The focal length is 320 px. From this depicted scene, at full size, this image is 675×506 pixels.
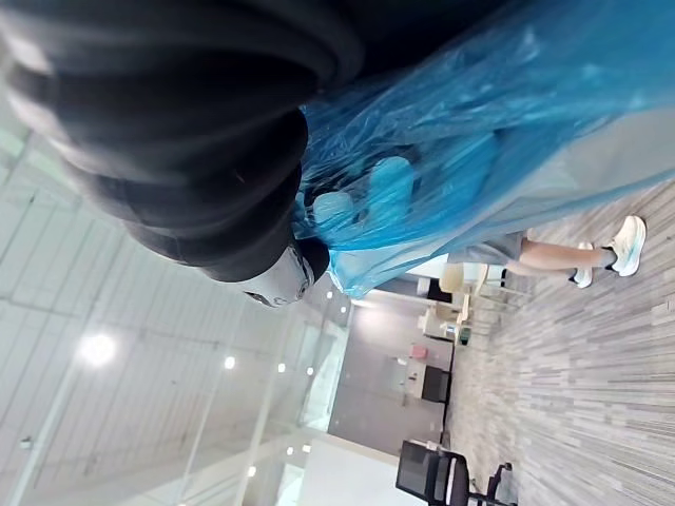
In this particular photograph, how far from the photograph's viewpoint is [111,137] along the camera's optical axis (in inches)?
2.40

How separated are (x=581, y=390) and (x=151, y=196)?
2.33m

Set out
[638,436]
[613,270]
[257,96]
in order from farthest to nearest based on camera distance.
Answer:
[613,270], [638,436], [257,96]

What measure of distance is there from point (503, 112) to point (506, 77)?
2.0 cm

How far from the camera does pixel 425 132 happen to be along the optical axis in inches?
3.88

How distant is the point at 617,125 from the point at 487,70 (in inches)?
5.20

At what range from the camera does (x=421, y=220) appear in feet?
0.57

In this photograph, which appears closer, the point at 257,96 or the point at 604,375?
the point at 257,96

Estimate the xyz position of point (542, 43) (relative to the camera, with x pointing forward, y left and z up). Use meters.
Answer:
(0.084, -0.057, 0.059)

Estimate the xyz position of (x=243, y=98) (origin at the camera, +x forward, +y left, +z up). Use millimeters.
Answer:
(61, 16, 32)

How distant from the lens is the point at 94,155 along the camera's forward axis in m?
0.07

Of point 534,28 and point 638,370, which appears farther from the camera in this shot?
point 638,370

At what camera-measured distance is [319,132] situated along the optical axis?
0.339ft

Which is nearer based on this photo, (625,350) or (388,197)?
(388,197)

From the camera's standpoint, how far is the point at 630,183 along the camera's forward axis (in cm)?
19.2

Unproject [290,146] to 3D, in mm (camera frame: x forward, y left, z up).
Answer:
(84, 10, 32)

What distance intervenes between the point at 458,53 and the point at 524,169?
9.5 centimetres

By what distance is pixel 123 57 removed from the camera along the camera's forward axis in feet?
0.18

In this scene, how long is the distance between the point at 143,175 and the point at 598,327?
220.9 cm

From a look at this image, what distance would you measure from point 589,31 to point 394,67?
6.9 cm

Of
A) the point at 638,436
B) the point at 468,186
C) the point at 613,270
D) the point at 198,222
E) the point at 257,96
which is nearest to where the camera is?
the point at 257,96

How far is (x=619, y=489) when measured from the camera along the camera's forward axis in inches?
51.56

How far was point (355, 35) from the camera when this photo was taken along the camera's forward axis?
6.9cm
